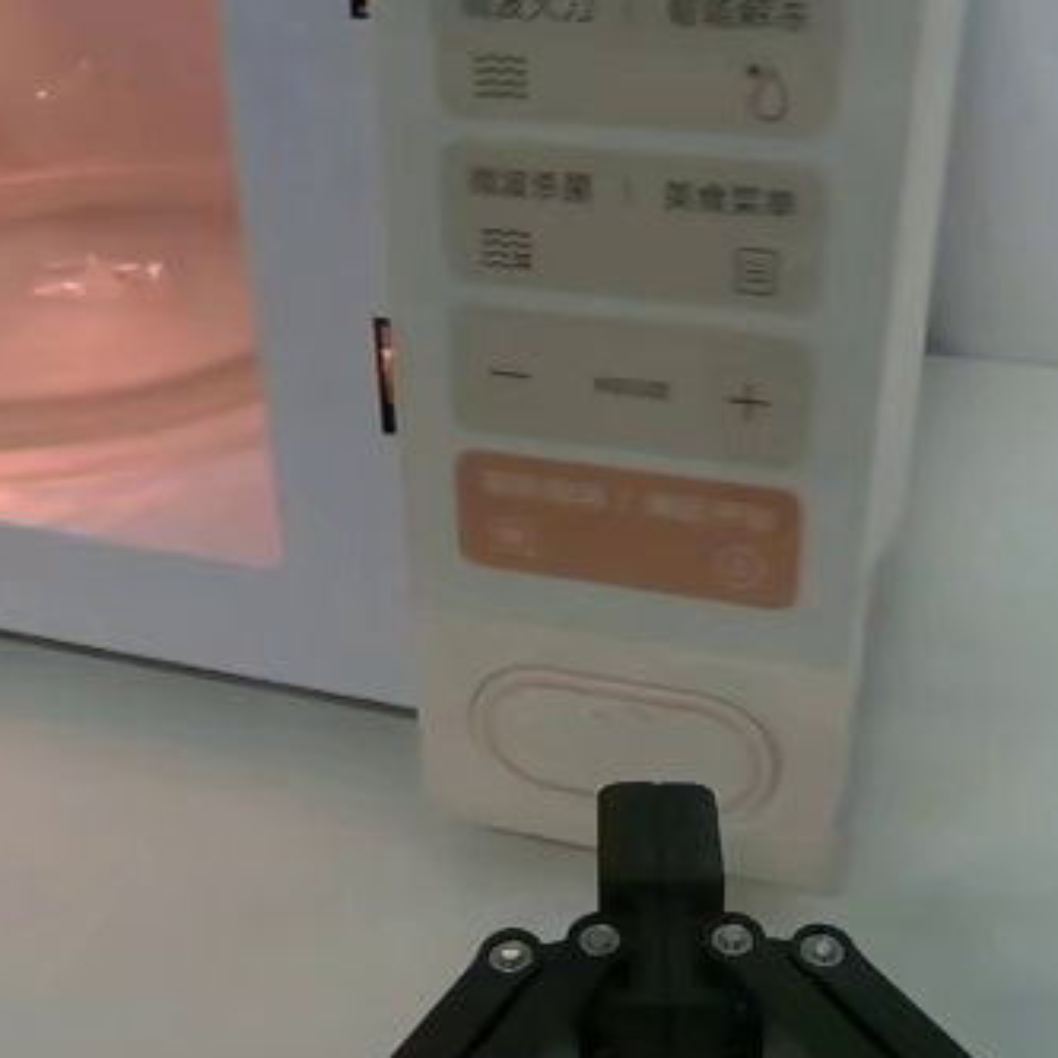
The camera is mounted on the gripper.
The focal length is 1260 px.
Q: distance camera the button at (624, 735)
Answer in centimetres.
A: ~23.2 centimetres
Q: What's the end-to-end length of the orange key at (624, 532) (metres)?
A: ~0.059 metres
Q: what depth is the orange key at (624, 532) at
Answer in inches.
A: ~8.3 inches
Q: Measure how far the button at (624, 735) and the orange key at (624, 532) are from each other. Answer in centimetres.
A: ~4.5 centimetres
